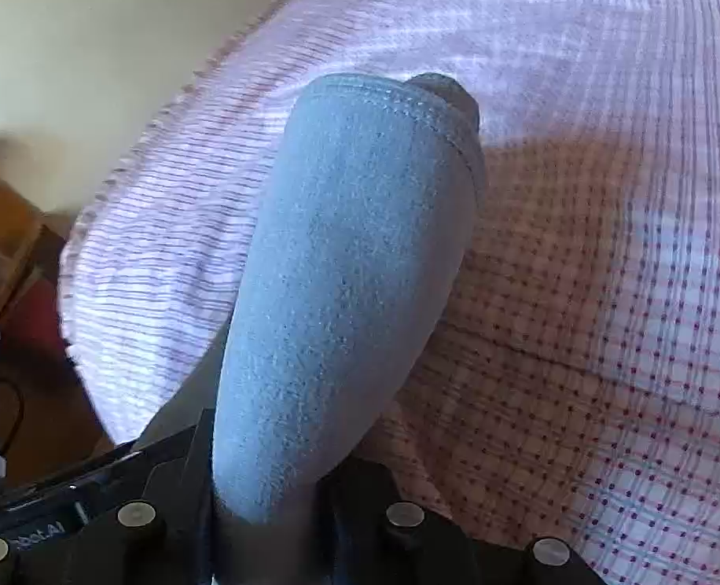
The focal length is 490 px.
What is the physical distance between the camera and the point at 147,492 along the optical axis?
0.268 ft

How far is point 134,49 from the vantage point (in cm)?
134.6

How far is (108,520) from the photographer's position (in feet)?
0.22

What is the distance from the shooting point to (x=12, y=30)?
104.7 cm

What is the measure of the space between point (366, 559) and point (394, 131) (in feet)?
0.24

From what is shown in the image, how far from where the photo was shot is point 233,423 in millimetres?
87

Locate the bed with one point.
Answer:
[665, 163]

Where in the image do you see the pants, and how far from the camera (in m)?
(349, 273), 0.084 m

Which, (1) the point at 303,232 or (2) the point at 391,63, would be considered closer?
(1) the point at 303,232

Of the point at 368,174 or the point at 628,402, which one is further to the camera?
the point at 628,402

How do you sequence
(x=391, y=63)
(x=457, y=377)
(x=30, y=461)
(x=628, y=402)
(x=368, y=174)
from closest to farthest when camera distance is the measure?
1. (x=368, y=174)
2. (x=628, y=402)
3. (x=457, y=377)
4. (x=391, y=63)
5. (x=30, y=461)

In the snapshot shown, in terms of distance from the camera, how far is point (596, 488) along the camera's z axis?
12.8cm

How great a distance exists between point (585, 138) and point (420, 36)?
0.622ft

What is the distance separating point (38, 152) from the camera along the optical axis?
1.21m

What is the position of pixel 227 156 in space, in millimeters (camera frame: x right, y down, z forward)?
(-107, -113, 379)

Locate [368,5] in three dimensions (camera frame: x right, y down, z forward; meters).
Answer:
(0.019, -0.268, 0.401)

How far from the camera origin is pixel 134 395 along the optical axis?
31.7 cm

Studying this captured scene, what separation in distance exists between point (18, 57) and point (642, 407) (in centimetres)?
165.1

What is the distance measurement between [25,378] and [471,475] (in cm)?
131.1
